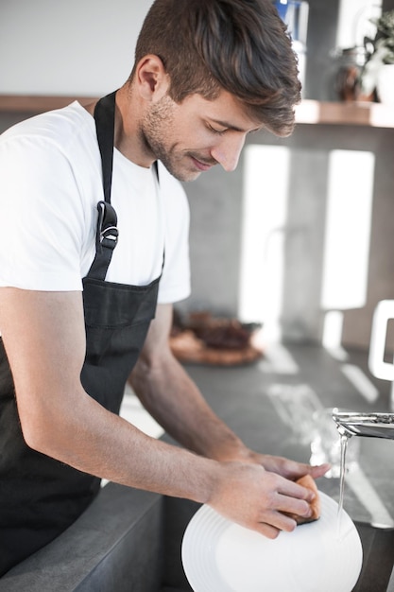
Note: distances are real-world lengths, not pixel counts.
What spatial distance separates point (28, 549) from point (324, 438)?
73cm

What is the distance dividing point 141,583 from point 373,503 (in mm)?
470

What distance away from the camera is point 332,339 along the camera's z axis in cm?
274

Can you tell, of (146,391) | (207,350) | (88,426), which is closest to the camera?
(88,426)

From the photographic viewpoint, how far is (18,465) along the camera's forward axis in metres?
1.15

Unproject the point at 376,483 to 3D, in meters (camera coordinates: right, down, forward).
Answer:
(0.37, 0.39, 1.49)

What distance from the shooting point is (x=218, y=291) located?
2828mm

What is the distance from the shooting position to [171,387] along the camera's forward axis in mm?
1465

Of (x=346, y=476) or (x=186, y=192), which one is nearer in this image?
(x=346, y=476)

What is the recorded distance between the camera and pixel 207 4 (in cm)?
104

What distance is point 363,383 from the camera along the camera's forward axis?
231 cm

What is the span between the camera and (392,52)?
202 cm

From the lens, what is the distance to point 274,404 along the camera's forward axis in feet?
6.79

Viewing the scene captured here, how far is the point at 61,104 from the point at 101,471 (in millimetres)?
1523

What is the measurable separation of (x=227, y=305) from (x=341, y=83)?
1.00 metres

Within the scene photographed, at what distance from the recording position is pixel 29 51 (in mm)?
2389

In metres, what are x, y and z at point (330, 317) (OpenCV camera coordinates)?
(0.51, 0.08, 2.73)

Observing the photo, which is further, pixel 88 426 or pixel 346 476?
pixel 346 476

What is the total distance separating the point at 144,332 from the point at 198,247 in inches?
58.8

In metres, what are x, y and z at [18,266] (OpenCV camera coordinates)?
(-0.24, -0.04, 0.96)

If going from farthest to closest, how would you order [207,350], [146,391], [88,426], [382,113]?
[207,350] → [382,113] → [146,391] → [88,426]

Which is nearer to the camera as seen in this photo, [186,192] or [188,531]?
[188,531]

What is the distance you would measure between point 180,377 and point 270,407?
63cm
